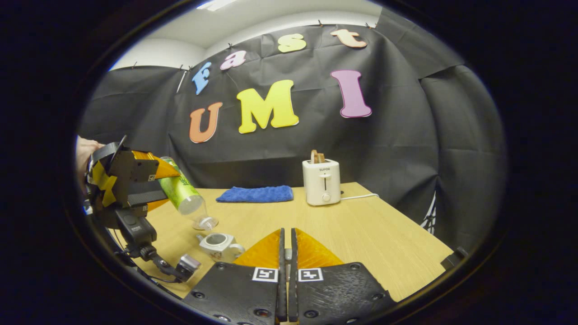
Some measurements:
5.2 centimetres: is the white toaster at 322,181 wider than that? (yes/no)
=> Yes.
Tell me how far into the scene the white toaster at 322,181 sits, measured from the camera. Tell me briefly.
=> Approximately 47.4 centimetres.
